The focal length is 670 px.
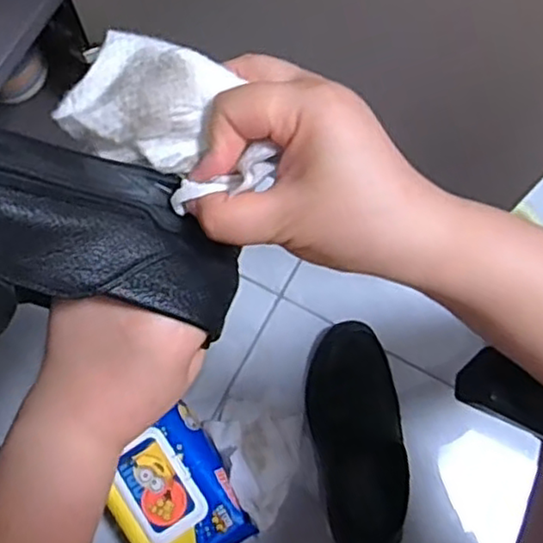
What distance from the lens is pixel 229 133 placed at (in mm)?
289

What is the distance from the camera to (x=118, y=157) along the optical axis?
0.307 meters

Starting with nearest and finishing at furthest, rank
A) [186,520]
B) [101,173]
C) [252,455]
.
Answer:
[101,173] < [186,520] < [252,455]

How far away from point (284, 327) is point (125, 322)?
515 mm

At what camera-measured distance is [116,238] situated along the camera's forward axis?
0.962 ft

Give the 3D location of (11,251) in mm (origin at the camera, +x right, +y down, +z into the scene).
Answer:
(-108, -8, 272)

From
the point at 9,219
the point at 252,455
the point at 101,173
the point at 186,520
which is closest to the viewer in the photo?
the point at 9,219

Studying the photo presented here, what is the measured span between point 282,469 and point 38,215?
1.862 feet

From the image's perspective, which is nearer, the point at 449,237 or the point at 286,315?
the point at 449,237

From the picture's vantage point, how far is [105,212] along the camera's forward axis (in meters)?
0.292

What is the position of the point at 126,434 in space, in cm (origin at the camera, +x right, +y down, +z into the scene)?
(-7.0, 7.9, 31.8)

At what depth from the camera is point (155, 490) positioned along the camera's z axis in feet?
2.271

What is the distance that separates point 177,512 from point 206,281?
449 mm

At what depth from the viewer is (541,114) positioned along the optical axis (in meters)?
0.498

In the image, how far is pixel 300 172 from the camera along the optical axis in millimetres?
281

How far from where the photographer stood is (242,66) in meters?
0.312

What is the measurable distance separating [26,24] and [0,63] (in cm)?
3.9

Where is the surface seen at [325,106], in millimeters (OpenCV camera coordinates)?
(22, -68, 279)

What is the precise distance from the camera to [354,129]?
0.280 metres

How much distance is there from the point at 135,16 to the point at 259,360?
41.4 centimetres

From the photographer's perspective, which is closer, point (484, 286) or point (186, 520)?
point (484, 286)
